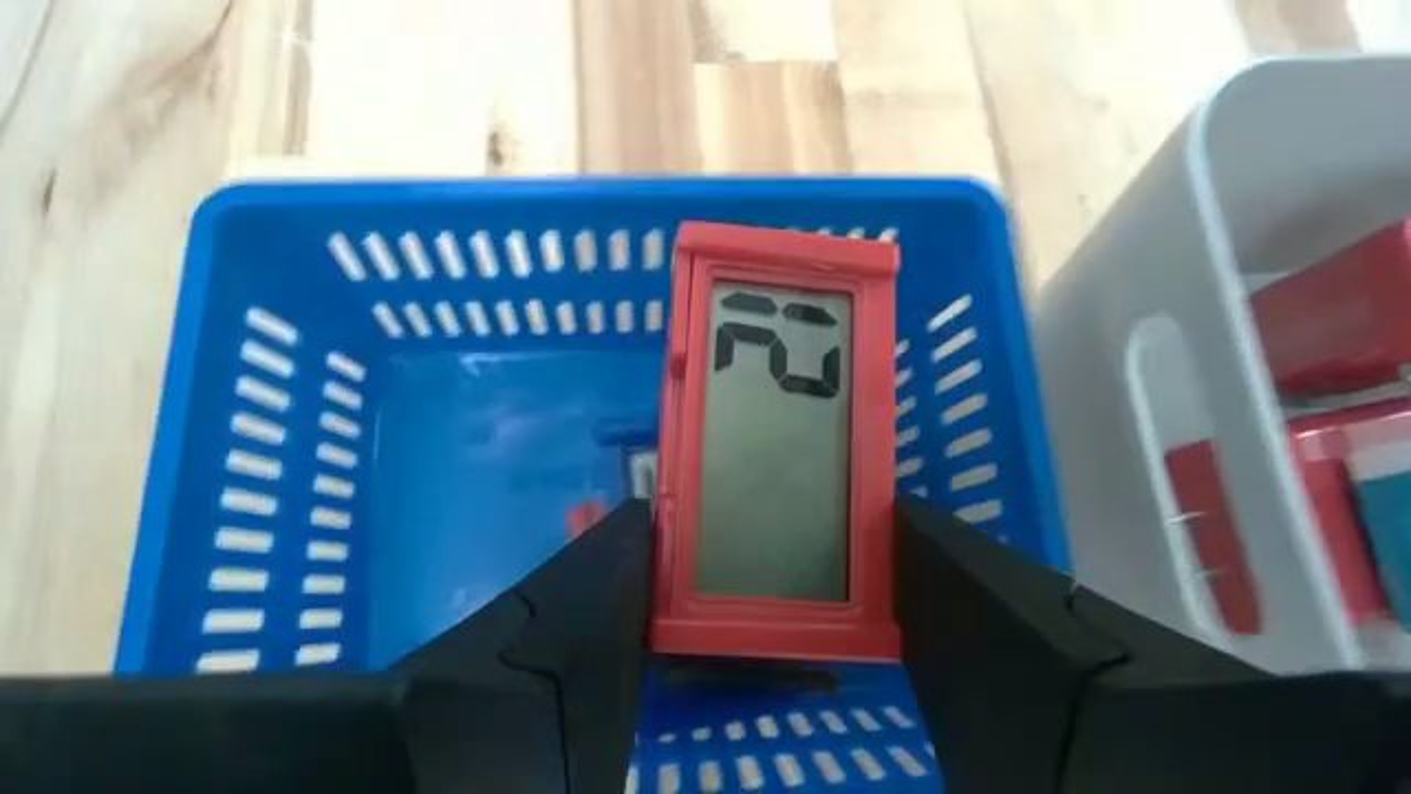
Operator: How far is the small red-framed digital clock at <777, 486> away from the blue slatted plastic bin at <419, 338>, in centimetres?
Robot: ~11.1 centimetres
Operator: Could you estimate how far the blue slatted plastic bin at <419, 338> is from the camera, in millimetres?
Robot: It's roughly 176 millimetres from the lens.
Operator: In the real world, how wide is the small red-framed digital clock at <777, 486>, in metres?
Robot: About 0.034 metres.
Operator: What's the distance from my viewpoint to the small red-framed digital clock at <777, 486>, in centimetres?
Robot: It's 10.5 centimetres away.
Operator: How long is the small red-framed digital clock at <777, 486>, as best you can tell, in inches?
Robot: close to 2.4 inches
